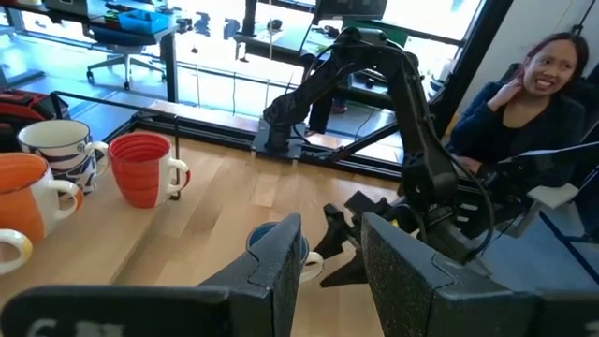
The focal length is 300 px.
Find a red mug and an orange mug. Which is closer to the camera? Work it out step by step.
Red mug: pixel (142, 162), depth ~ 44.3 cm
Orange mug: pixel (32, 213), depth ~ 37.6 cm
Compare the depths: 37.6 < 44.3
Closer: orange mug
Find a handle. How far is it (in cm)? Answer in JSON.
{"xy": [11, 237], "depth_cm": 32.7}
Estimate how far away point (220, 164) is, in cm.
71.5
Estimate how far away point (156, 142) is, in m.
0.490
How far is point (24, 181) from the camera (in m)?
0.397
